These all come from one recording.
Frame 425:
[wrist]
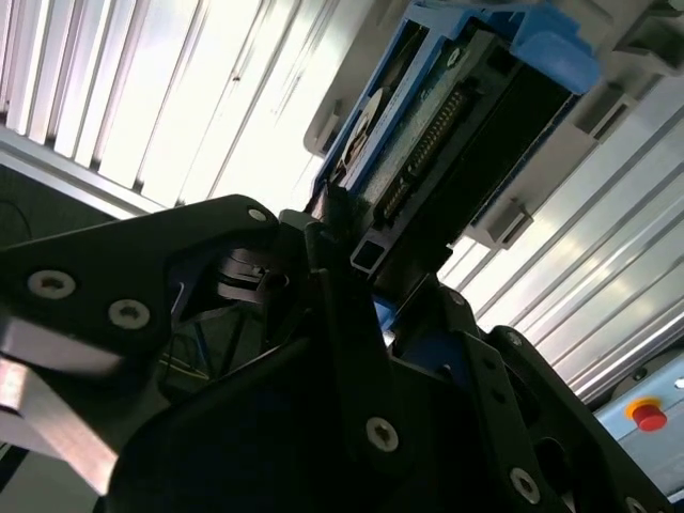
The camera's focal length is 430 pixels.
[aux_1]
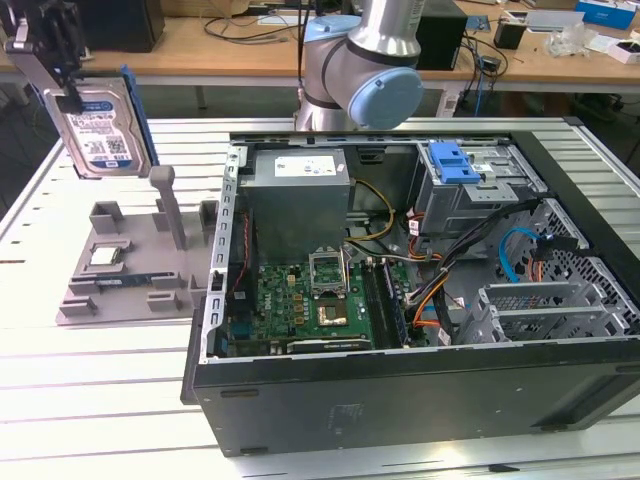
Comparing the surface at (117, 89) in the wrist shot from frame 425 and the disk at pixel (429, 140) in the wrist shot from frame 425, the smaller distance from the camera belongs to the disk at pixel (429, 140) in the wrist shot from frame 425.
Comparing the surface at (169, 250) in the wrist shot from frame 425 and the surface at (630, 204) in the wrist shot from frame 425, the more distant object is the surface at (630, 204) in the wrist shot from frame 425.
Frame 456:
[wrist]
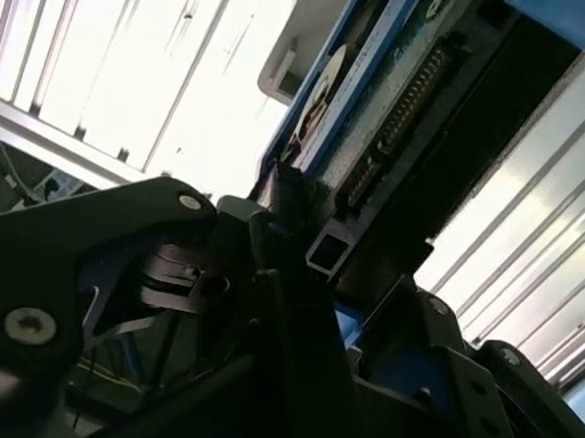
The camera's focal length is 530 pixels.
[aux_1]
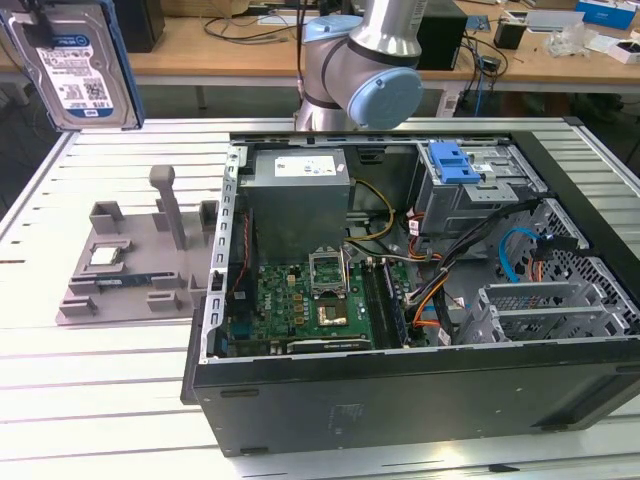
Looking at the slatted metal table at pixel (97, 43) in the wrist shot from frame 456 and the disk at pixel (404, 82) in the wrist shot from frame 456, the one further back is the slatted metal table.
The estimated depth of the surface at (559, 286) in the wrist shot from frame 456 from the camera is 51 centimetres.
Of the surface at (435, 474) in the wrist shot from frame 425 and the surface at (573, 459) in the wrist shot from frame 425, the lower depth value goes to the surface at (435, 474) in the wrist shot from frame 425.
